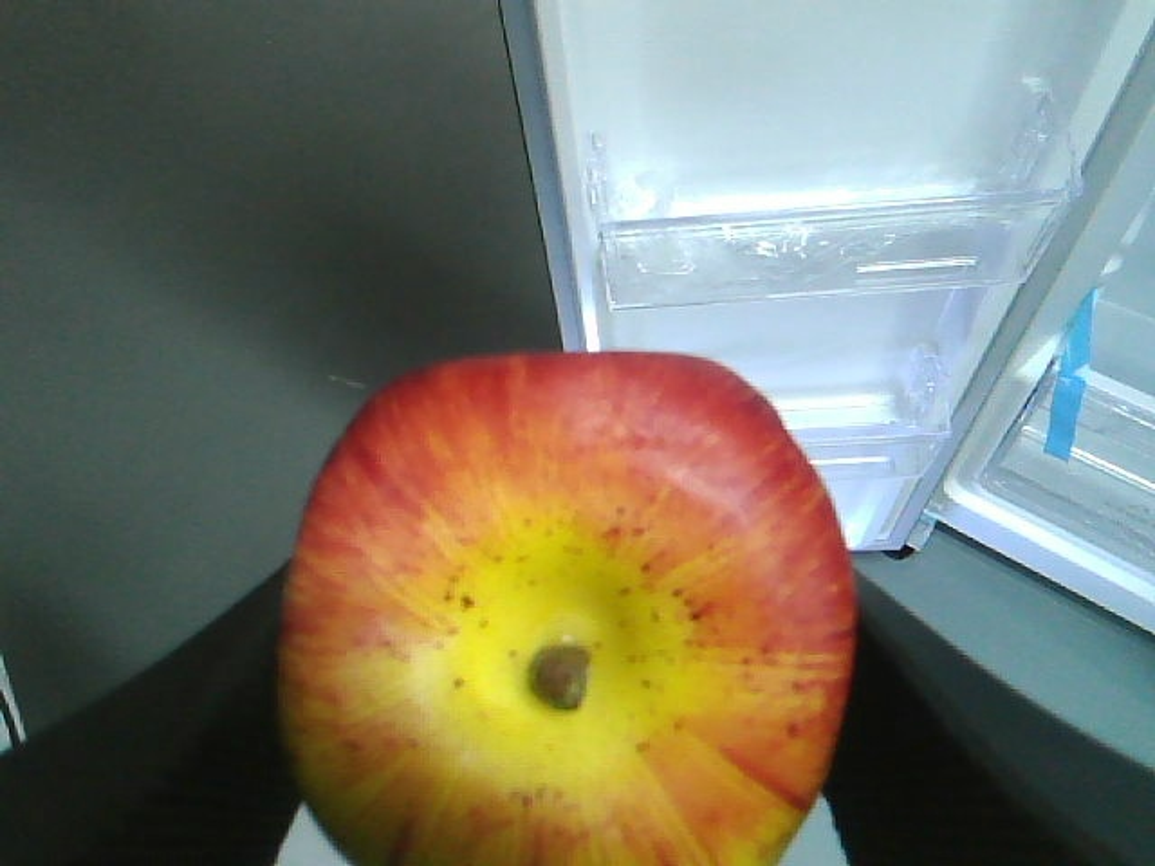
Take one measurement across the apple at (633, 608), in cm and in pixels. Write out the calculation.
True size ≈ 6.7 cm
Opposite edges: (284, 608), (856, 608)
Size in pixels = 856 - 284 = 572 px
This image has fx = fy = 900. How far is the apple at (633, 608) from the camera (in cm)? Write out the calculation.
Distance = focal length · true size / size in pixels = 900 · 6.7 / 572 = 10.5 cm
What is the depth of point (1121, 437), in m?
0.92
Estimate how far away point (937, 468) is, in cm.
94.3
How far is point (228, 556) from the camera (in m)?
1.29
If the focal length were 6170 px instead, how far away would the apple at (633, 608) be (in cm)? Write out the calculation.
Distance = focal length · true size / size in pixels = 6170 · 6.7 / 572 = 72.3 cm
